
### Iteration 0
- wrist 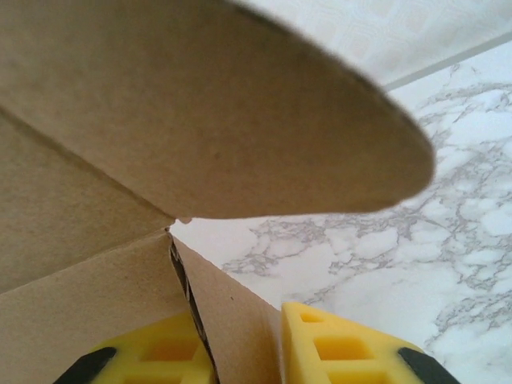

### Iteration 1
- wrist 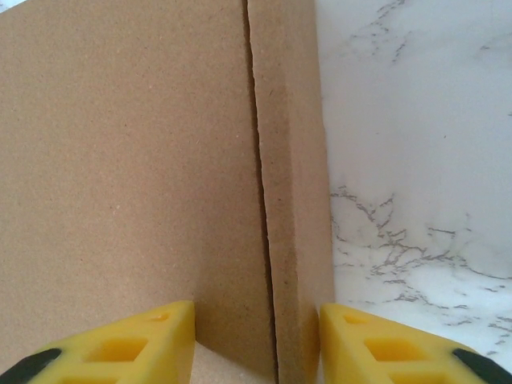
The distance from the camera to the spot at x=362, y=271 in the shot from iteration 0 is 26.5 cm.
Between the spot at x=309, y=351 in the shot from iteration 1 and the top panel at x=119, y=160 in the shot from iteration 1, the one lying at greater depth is the top panel at x=119, y=160 in the shot from iteration 1.
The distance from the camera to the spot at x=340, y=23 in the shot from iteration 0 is 34.7 cm.
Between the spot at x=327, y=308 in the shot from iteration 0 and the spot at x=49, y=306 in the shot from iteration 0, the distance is 22.0 cm.
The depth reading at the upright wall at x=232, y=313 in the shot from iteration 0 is 7.8 cm.
